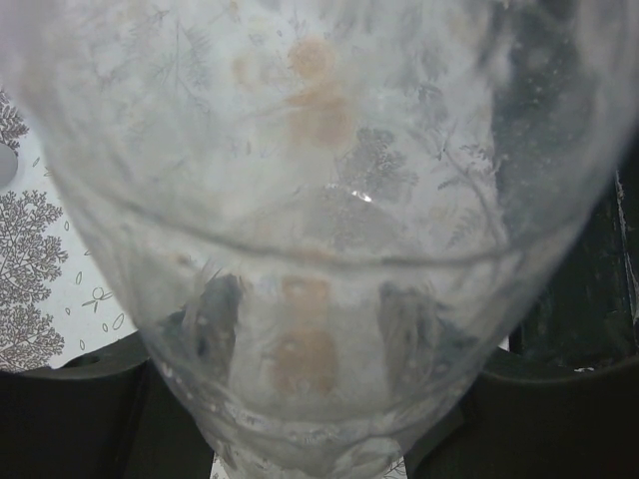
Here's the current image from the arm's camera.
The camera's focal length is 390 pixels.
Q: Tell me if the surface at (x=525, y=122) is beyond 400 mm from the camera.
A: No.
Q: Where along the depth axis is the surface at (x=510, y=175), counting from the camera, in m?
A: Approximately 0.236 m.
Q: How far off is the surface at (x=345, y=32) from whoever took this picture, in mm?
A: Its depth is about 254 mm.
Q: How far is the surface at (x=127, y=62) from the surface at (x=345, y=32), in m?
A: They're about 0.141 m apart.
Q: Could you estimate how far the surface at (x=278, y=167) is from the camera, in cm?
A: Depth: 23.5 cm.
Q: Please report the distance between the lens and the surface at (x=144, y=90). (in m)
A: Maybe 0.242 m.
